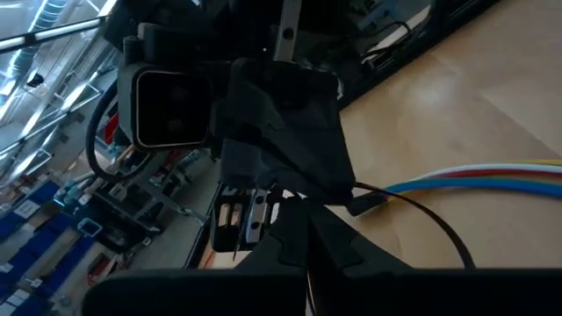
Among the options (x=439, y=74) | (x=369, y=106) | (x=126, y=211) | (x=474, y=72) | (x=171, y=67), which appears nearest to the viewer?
(x=171, y=67)

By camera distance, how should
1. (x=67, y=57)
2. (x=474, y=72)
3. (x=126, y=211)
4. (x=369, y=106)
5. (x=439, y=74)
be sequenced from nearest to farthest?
(x=474, y=72) < (x=439, y=74) < (x=369, y=106) < (x=126, y=211) < (x=67, y=57)

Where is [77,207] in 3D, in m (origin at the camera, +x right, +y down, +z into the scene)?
(-2.419, 0.557, 3.318)

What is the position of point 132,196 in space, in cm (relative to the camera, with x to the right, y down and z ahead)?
(-193.3, 45.9, 362.7)

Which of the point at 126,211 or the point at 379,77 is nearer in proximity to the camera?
the point at 379,77

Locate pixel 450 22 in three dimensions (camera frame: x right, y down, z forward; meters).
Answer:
(0.244, -0.201, 0.410)

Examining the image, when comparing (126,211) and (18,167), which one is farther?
(18,167)

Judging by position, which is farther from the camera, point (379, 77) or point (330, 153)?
point (379, 77)

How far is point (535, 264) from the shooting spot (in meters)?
0.168

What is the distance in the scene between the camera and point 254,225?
20.0 cm

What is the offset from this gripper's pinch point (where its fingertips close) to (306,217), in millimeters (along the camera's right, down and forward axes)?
(-3, -2, -23)

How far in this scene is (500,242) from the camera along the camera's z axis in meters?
0.189

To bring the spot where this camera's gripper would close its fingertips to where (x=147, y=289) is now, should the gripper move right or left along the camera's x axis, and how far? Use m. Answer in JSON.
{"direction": "left", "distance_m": 0.027}

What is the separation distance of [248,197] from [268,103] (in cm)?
8.6

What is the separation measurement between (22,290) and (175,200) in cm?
254.8

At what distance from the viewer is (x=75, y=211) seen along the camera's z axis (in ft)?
10.925

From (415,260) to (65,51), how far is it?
5.591 metres

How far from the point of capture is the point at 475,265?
7.49 inches

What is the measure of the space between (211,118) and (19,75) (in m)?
5.619

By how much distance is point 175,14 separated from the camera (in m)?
0.201

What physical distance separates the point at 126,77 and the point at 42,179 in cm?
584.5

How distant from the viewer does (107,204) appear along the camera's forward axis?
3373 millimetres

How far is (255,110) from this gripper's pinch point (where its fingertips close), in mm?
57

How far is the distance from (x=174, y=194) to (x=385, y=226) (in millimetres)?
4326

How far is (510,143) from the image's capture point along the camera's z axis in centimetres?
23.3

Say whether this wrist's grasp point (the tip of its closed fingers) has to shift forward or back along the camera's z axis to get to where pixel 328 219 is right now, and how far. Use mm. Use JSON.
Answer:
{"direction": "back", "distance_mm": 26}

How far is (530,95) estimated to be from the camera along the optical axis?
0.250 m
